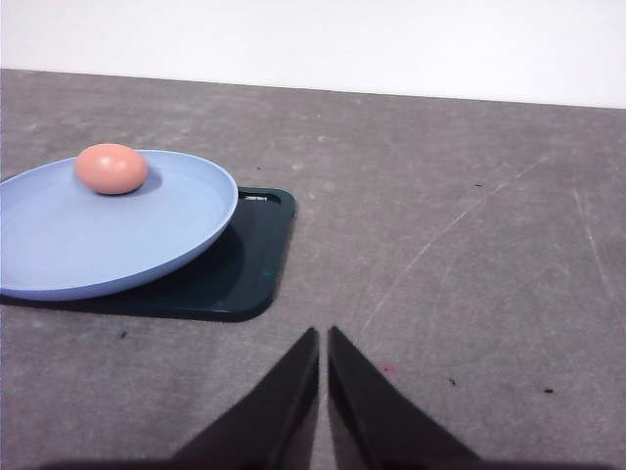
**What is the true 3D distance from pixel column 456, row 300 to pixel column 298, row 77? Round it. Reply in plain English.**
Looks like 51 cm.

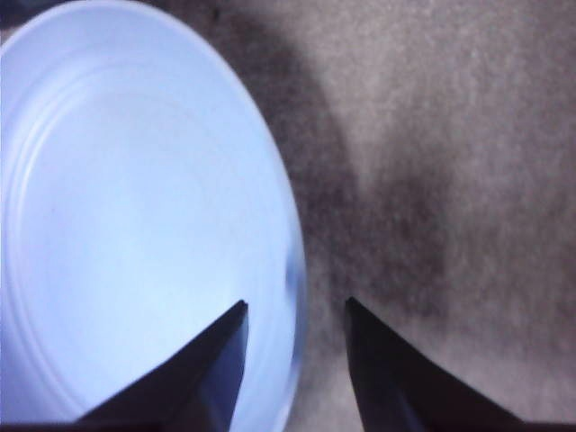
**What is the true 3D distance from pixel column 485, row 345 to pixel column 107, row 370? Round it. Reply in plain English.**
Looks like 15 cm.

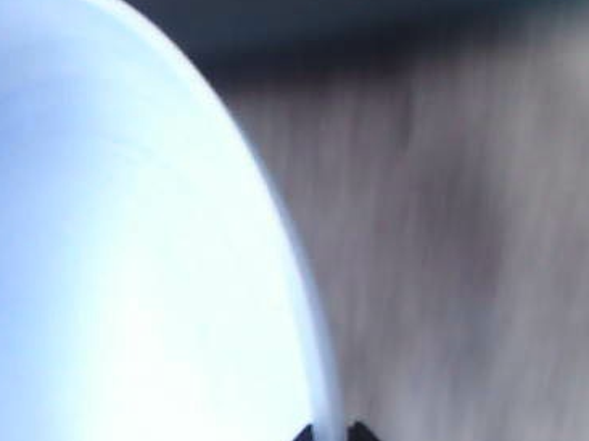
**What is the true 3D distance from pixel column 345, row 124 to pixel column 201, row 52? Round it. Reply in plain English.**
Looks like 5 cm.

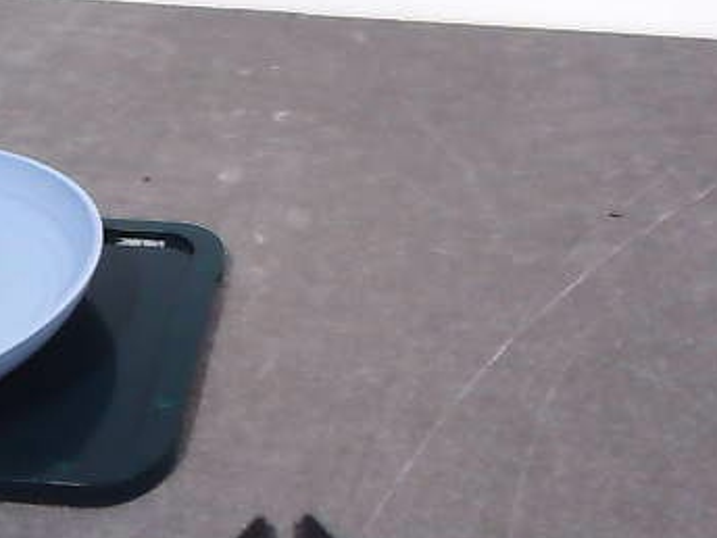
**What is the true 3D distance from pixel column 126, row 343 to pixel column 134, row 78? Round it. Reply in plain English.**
Looks like 29 cm.

